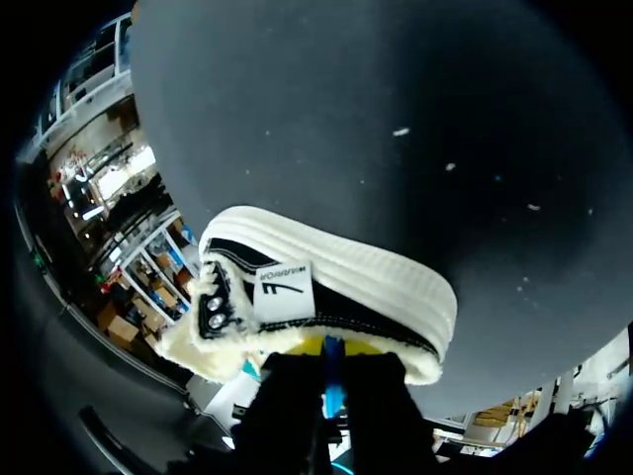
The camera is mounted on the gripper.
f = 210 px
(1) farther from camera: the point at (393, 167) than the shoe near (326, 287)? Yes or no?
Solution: No.
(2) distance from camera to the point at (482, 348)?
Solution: About 12.2 cm.
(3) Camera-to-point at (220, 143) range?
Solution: About 13.7 cm.
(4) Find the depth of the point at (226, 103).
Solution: About 10.3 cm.
